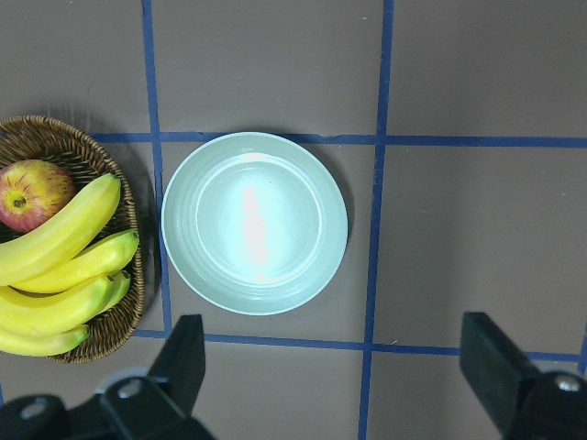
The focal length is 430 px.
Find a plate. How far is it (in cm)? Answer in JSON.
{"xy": [255, 224], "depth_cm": 46.7}
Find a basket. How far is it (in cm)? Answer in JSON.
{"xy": [43, 137], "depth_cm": 44.9}
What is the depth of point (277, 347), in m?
0.51
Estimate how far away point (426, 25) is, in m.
0.41
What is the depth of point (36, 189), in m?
0.41
